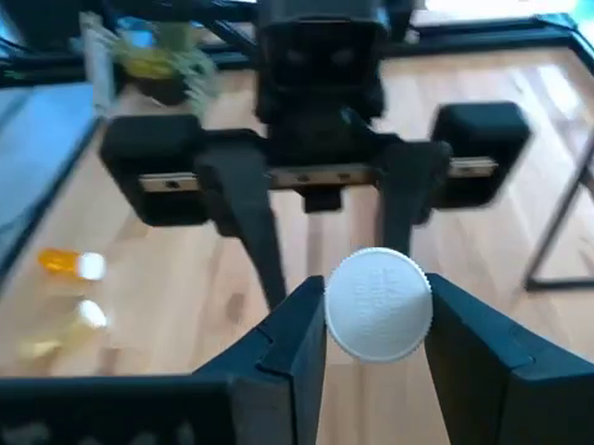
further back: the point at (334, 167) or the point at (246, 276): The point at (246, 276).
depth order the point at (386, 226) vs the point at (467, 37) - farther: The point at (467, 37).
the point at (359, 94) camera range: 0.192 metres.
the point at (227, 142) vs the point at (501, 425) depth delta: 0.118 metres.
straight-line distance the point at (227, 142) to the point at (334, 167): 0.049 metres.
